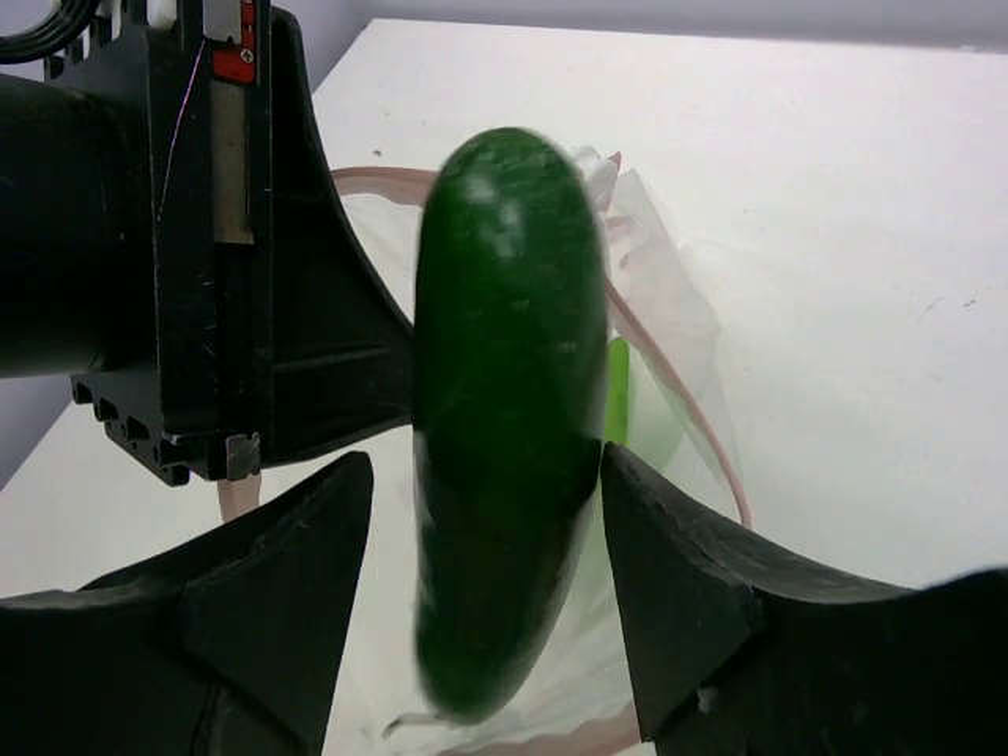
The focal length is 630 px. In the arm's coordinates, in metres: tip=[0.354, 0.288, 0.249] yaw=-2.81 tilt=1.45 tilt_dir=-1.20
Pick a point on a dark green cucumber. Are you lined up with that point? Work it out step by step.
Dark green cucumber: pixel (509, 323)
Where the gripper would land if it went straight down: (485, 462)
Gap right in the image ≈ 0.019 m
Gap up in the image ≈ 0.009 m
Image right, in the arm's axes = (cos(yaw), sin(yaw)) = (cos(-2.81), sin(-2.81)) = (-0.946, -0.326)
Image up, in the arm's axes = (-sin(yaw), cos(yaw)) = (0.326, -0.946)
Move = gap right × image right + gap up × image up = 0.019 × (-0.946, -0.326) + 0.009 × (0.326, -0.946) = (-0.015, -0.015) m
Goal = tip + move = (0.354, 0.288) + (-0.015, -0.015) = (0.339, 0.273) m
Length of the move = √((-0.015)² + (-0.015)²) = 0.021 m
Lined up (within 0.02 m)? 0.021 ≥ 0.02, so no
